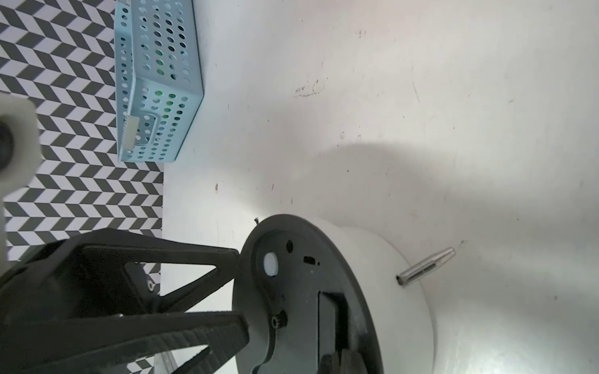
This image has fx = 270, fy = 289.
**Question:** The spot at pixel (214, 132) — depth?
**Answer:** 34.7 centimetres

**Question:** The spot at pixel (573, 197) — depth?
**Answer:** 8.2 centimetres

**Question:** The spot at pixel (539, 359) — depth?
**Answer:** 8.5 centimetres

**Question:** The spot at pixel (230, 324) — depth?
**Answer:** 11.5 centimetres

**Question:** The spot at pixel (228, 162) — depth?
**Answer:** 30.9 centimetres

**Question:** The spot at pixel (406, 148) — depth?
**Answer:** 13.3 centimetres

